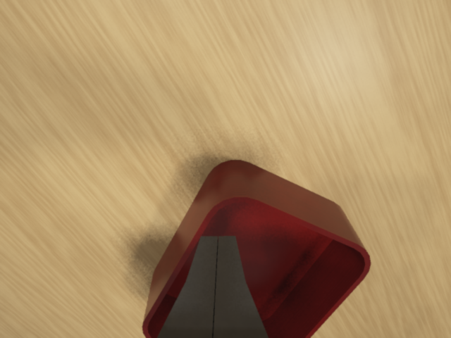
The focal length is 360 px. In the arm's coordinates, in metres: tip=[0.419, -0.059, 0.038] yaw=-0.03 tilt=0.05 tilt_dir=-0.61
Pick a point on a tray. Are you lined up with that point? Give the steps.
Tray: pixel (270, 249)
Going straight down, the gripper lands at: (216, 144)
Offset right in the image ≈ 0.036 m
Offset up in the image ≈ -0.080 m
Image right, in the arm's axes = (cos(yaw), sin(yaw)) = (cos(-0.03), sin(-0.03)) = (1.000, -0.030)
Image up, in the arm's axes = (-sin(yaw), cos(yaw)) = (0.030, 1.000)
Move = offset right × image right + offset up × image up = 0.036 × (1.000, -0.030) + (-0.080) × (0.030, 1.000) = (0.034, -0.081) m
Goal = tip + move = (0.419, -0.059) + (0.034, -0.081) = (0.453, -0.140) m
Distance to move = √(0.034² + (-0.081)²) = 0.088 m
Lined up (within 0.02 m)? 0.088 ≥ 0.02, so no
